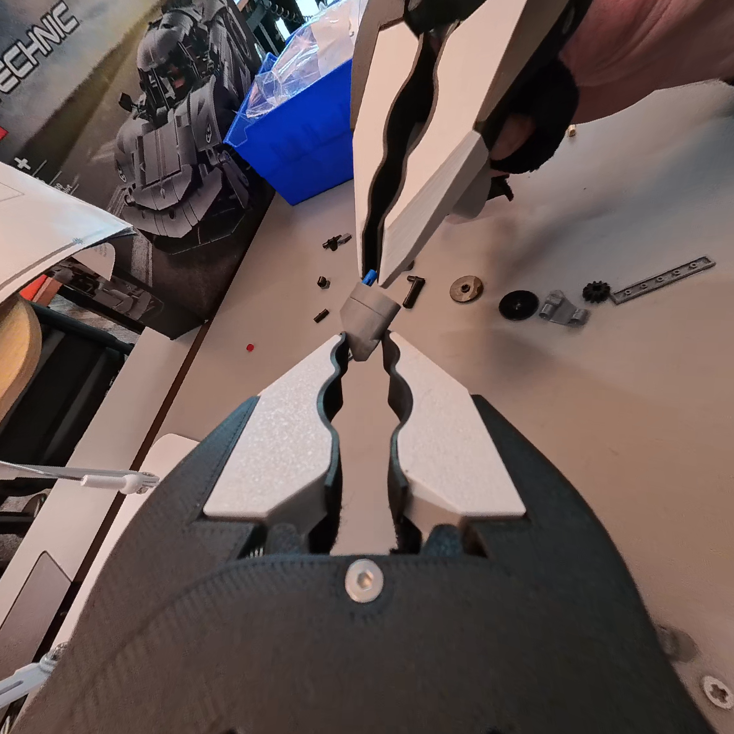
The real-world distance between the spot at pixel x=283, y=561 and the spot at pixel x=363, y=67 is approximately 18.6 cm.
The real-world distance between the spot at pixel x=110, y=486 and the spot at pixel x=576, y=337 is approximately 27.5 cm.
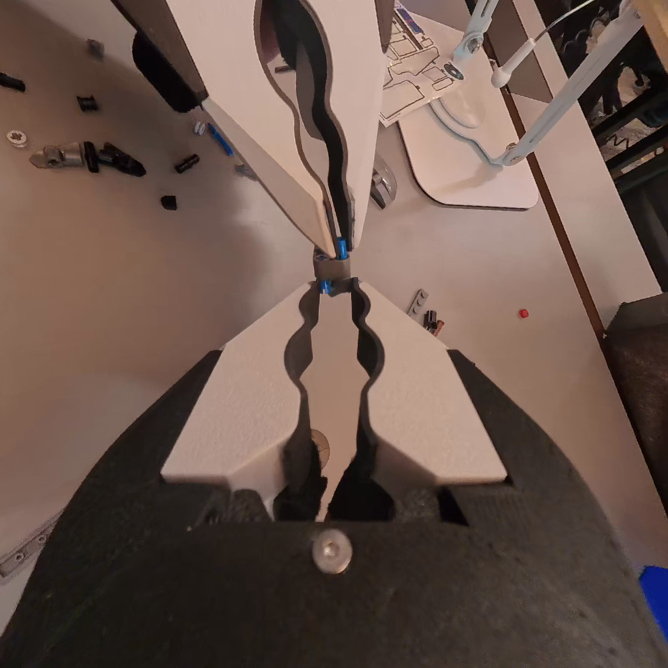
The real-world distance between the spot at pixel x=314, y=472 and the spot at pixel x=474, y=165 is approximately 31.1 cm.
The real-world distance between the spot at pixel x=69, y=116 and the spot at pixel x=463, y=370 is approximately 24.2 cm.
